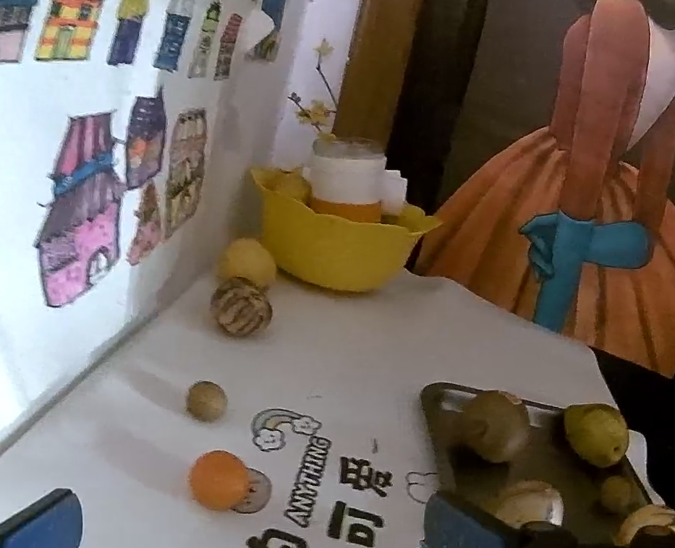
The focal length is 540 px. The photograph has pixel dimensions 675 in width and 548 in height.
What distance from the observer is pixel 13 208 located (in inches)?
8.66

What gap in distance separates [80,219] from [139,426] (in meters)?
0.135

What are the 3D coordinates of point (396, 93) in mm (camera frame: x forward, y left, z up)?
(669, -82, 235)

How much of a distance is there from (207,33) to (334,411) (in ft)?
1.001

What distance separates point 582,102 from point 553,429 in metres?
0.609

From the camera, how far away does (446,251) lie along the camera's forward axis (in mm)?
948

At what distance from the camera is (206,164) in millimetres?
457

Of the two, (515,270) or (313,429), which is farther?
(515,270)

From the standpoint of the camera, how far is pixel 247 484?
0.275 metres

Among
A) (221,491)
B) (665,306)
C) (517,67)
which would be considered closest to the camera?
(221,491)

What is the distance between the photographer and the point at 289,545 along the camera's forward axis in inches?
10.30

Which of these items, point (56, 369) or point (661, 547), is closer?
point (661, 547)

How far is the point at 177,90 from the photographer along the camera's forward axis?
35.7cm

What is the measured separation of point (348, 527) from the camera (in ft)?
0.942

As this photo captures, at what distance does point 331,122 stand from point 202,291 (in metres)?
0.263

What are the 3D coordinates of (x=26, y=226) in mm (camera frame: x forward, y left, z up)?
(234, 152, 29)

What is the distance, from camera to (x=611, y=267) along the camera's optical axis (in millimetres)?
894

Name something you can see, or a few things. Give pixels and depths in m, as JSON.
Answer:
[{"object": "bowl", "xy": [339, 251], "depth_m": 0.547}, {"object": "tray", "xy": [440, 424], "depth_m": 0.407}]
